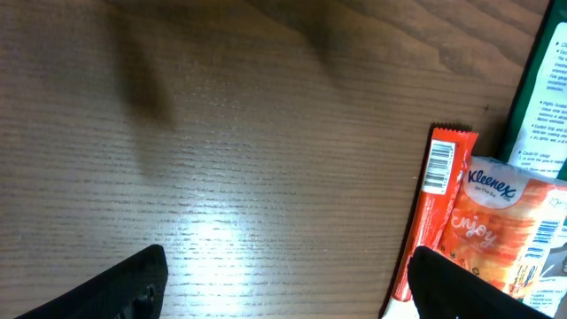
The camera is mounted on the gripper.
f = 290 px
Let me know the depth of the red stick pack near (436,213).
about 18.8cm

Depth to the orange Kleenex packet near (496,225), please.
about 17.1cm

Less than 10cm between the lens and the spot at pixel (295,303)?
no

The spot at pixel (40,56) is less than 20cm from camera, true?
yes

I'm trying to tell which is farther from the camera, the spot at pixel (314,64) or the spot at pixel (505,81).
the spot at pixel (505,81)

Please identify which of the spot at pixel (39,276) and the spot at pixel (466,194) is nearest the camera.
the spot at pixel (39,276)

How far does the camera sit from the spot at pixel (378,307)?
about 21.3cm

